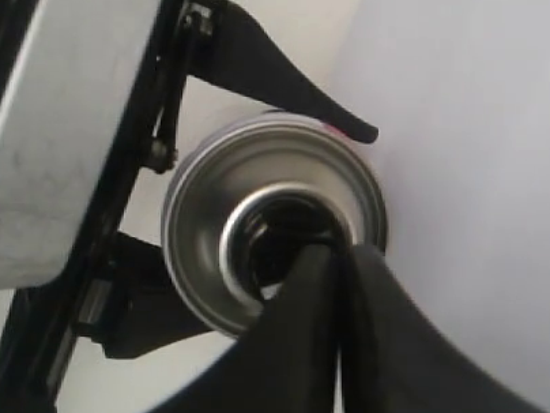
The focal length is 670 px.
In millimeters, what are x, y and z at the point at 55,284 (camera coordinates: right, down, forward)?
(-82, 28, 266)

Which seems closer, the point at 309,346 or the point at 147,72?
the point at 309,346

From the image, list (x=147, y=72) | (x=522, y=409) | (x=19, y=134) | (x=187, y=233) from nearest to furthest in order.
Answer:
(x=522, y=409), (x=19, y=134), (x=187, y=233), (x=147, y=72)

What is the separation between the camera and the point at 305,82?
259 mm

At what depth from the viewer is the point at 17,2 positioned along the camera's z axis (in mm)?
153

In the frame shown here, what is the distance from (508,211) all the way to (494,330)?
43 mm

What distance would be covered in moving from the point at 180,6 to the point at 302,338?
0.631ft

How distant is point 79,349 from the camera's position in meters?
0.545

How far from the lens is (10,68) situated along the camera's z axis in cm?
15.6

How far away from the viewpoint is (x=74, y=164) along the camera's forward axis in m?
0.175

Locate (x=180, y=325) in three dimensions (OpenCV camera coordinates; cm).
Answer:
(-3.7, 4.6, 27.5)

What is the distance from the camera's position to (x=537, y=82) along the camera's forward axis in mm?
244

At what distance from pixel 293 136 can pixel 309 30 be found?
18.4 cm

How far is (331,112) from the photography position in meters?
0.262

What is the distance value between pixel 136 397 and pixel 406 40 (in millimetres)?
287

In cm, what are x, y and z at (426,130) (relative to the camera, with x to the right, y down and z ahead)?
(6.6, -3.3, 28.6)

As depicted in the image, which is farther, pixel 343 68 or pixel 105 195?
pixel 343 68

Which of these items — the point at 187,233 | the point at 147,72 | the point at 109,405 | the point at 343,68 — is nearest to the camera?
the point at 187,233

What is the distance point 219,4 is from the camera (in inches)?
10.02

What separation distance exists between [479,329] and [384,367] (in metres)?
0.183

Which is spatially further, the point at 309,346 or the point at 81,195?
the point at 81,195

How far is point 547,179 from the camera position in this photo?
0.767 feet
